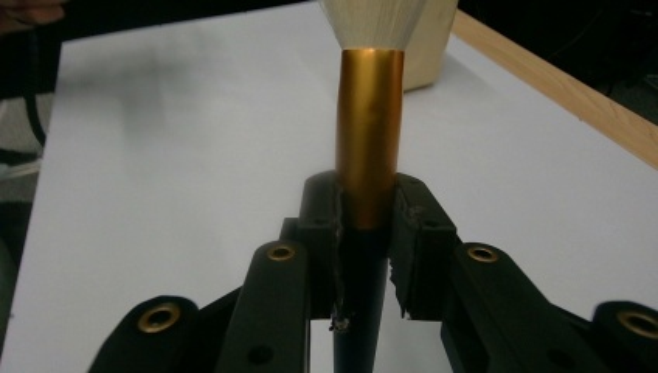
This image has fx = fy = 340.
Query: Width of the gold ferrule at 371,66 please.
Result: Around 14 mm across.
